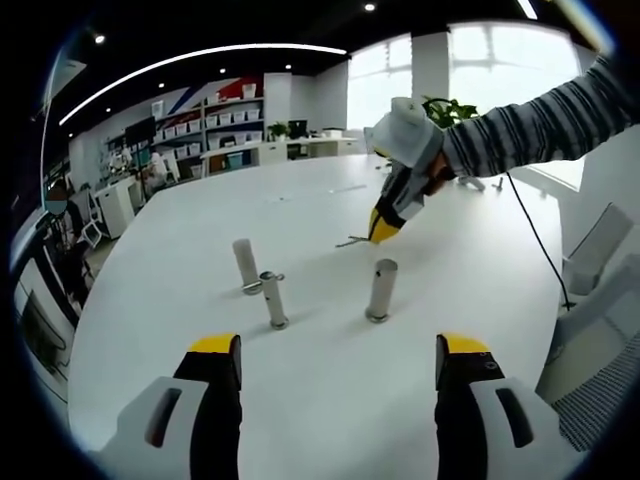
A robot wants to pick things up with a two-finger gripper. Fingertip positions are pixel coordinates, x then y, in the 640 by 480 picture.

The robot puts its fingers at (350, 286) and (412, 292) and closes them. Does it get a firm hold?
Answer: Yes

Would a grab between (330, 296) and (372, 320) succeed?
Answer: No

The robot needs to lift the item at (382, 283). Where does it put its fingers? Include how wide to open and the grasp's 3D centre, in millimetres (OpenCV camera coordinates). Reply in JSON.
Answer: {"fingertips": [[360, 286], [403, 294]], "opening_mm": 42, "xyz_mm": [46, 42, 191]}

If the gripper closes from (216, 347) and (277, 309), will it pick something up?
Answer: No

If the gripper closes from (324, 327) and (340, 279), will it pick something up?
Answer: No

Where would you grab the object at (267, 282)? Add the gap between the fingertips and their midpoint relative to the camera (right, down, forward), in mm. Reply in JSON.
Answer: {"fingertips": [[248, 304], [303, 298]], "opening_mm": 51, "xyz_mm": [-51, 51, 180]}

